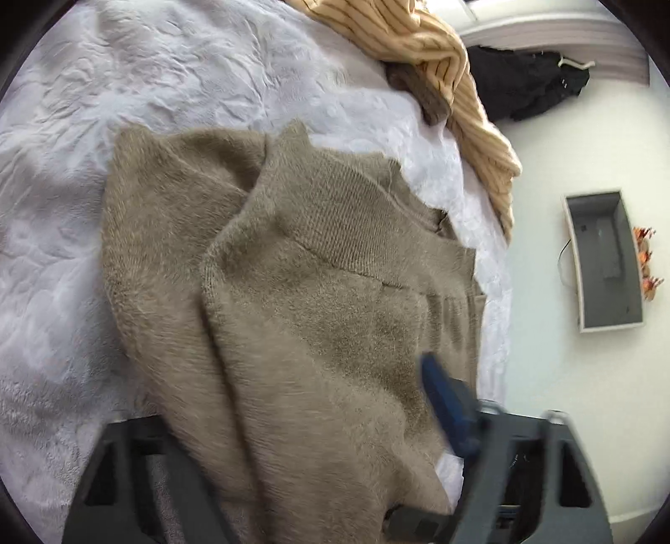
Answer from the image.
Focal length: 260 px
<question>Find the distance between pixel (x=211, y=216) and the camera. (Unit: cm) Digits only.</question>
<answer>12.1</answer>
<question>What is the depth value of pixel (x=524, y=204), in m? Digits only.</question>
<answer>1.128</answer>
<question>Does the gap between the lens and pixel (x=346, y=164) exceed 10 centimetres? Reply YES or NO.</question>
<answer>YES</answer>
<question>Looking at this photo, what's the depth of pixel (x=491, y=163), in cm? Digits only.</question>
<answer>49.6</answer>
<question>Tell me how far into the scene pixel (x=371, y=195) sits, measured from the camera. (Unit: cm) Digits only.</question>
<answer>19.7</answer>
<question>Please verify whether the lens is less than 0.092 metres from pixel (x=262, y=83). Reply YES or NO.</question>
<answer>NO</answer>
